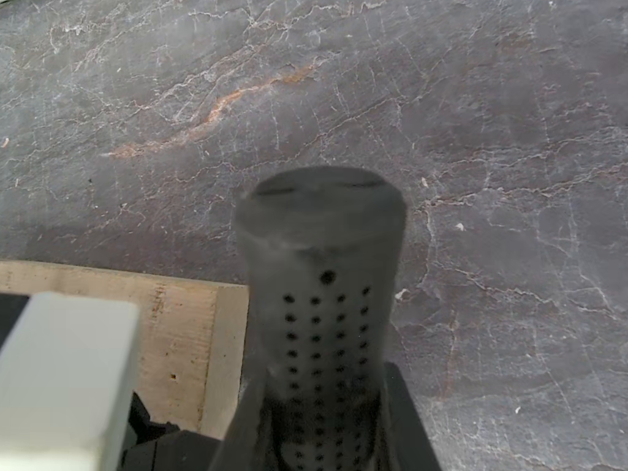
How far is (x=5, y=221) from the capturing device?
0.334 metres

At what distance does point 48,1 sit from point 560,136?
0.425 metres

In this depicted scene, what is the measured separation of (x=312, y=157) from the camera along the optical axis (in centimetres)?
25.9

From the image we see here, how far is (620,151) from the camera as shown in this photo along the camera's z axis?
0.682 feet

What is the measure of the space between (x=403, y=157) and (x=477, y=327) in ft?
0.314

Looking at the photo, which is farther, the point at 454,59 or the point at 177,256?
the point at 177,256

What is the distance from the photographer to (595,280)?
0.208 metres

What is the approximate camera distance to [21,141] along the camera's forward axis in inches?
13.35

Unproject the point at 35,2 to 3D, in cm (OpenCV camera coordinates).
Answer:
(-25.7, -20.0, 35.5)

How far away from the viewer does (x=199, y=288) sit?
0.749 feet

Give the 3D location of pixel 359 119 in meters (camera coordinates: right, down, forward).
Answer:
(0.029, -0.069, 0.252)

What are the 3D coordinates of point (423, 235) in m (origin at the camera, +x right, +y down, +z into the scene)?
(0.062, -0.001, 0.234)

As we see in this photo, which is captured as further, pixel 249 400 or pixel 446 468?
pixel 446 468

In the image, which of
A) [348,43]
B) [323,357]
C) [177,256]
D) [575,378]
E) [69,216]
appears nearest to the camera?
[323,357]

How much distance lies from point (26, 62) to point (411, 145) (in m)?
0.346

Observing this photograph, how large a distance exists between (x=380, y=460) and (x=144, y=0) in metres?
0.353

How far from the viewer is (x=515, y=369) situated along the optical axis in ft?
0.707

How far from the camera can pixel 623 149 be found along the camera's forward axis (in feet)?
0.682

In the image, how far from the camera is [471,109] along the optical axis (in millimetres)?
232

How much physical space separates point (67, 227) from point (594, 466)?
350mm

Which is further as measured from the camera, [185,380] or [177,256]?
[177,256]

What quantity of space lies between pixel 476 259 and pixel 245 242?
0.181 metres

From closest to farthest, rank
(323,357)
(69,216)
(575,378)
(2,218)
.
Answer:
(323,357) < (575,378) < (69,216) < (2,218)
